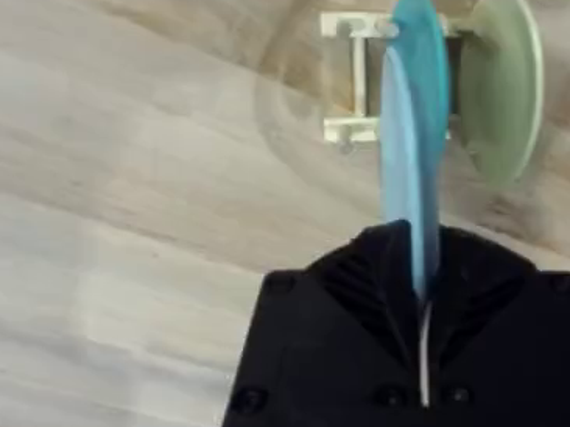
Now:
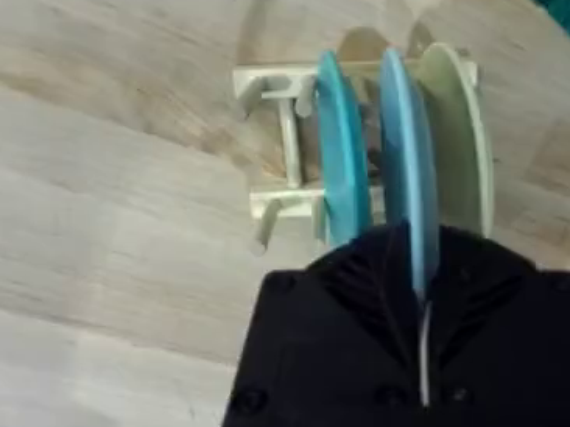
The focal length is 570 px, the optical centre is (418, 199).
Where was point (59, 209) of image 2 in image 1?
[160, 130]
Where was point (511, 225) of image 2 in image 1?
[537, 160]
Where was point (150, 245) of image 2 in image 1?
[233, 166]
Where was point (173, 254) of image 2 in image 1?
[252, 175]
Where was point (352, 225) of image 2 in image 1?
[442, 105]
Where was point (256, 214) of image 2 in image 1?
[329, 137]
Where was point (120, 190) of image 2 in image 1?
[214, 116]
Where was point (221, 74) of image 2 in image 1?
[307, 16]
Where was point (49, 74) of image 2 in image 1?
[167, 11]
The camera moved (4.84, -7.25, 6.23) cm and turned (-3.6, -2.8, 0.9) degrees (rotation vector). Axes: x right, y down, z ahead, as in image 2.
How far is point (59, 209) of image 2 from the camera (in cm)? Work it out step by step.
In image 1: (160, 130)
Lens distortion: small
With the camera's turn undone = (160, 130) rotated by (3.6, 2.8, -0.9) degrees = (189, 99)
Shift in x = 189 − 59 = 130 px
Pixels from centre = 189 − 418 = -229 px
Depth = (focal length × move right − pixels from centre × move ahead) / shift = (570 × 4.84 − (-229) × 6.23) / 130 = (2758.8 − (-1426.67)) / 130 = 4185.47 / 130 = 32.2 cm
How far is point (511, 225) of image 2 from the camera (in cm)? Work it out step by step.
In image 1: (537, 160)
Lens distortion: small
With the camera's turn undone = (537, 160) rotated by (3.6, 2.8, -0.9) degrees = (566, 121)
Shift in y = 121 − 225 = -104 px
Pixels from centre = 121 − 199 = -78 px
Depth = (focal length × move down − pixels from centre × move ahead) / shift = (570 × (-7.25) − (-78) × 6.23) / (-104) = (-4132.5 − (-485.94)) / (-104) = -3646.56 / (-104) = 35.1 cm
